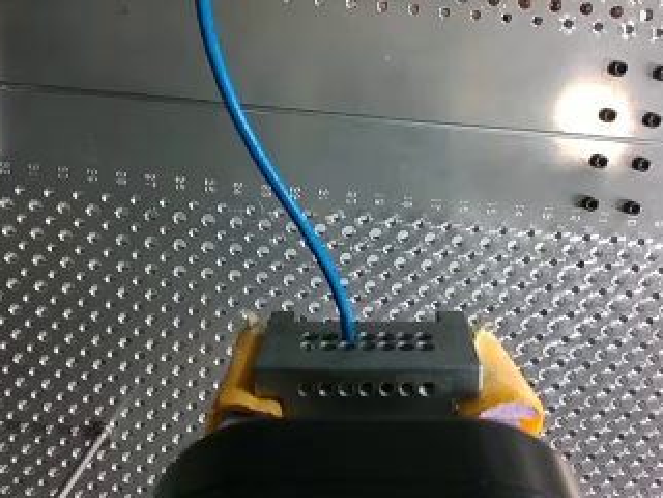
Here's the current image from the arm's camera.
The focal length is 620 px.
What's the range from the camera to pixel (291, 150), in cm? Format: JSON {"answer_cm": 43.1}
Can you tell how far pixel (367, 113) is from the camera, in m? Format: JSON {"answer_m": 0.422}
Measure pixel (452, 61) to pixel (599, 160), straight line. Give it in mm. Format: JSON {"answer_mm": 123}
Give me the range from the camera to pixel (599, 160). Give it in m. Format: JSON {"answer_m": 0.425}
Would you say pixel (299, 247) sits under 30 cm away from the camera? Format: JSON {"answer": false}
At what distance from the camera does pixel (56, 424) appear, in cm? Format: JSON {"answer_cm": 49.8}
